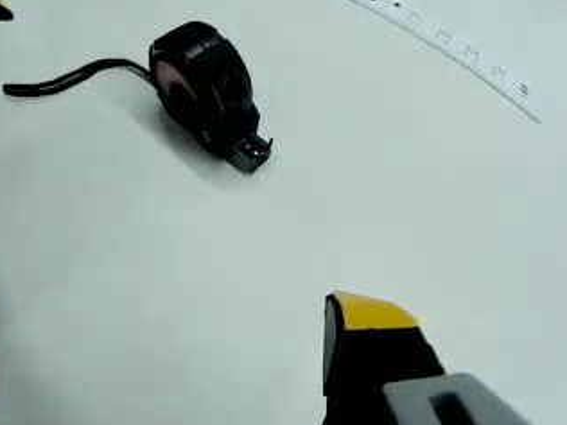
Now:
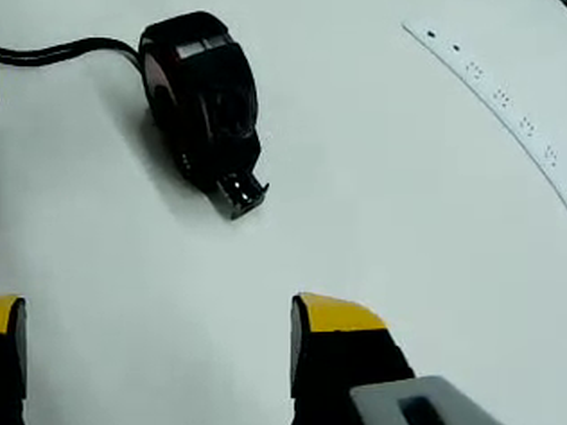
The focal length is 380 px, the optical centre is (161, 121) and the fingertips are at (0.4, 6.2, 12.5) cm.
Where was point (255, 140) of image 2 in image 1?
[254, 109]
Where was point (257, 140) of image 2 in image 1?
[255, 108]
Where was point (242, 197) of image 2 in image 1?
[254, 154]
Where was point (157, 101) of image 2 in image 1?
[171, 97]
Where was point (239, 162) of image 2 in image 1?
[246, 128]
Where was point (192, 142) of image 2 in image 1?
[208, 121]
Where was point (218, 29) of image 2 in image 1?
[210, 32]
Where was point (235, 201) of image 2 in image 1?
[251, 157]
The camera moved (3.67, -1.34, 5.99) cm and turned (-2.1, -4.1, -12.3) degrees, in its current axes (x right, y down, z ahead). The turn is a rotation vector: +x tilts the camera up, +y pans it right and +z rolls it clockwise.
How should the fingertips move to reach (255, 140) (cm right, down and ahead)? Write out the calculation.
Same point in image 1: (254, 109)
Lens distortion: small
With the camera's turn undone = (254, 109) rotated by (2.1, 4.1, 12.3) degrees = (285, 118)
Shift in x = 285 - 255 = 30 px
Pixels from centre = 285 - 161 = 124 px
Depth = (focal length · move right - pixels from centre · move ahead) / shift = (380 · 3.67 - 124 · 5.99) / 30 = (1394.6 - 742.76) / 30 = 651.84 / 30 = 21.7 cm
Right of the camera ≈ 5.5 cm
Down from the camera ≈ 1.1 cm
Offset = (right, down, depth) - fingertips = (5.5, 1.1, 21.7) - (0.4, 6.2, 12.5) = (5.1, -5.1, 9.2) cm
Between the fingers? no
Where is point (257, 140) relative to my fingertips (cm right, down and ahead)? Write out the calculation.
Same point in image 1: (255, 108)
Lens distortion: small
With the camera's turn undone = (255, 108) rotated by (2.1, 4.1, 12.3) degrees = (286, 117)
Shift in x = 286 - 257 = 29 px
Pixels from centre = 286 - 161 = 125 px
Depth = (focal length · move right - pixels from centre · move ahead) / shift = (380 · 3.67 - 125 · 5.99) / 29 = (1394.6 - 748.75) / 29 = 645.85 / 29 = 22.3 cm
Right of the camera = (x - centre x) · depth / focal length = (257 - 161) · 22.3 / 380 = 5.6 cm
Down from the camera = (y - centre y) · depth / focal length = (140 - 121) · 22.3 / 380 = 1.1 cm
Offset = (right, down, depth) - fingertips = (5.6, 1.1, 22.3) - (0.4, 6.2, 12.5) = (5.2, -5.1, 9.8) cm
Between the fingers? no
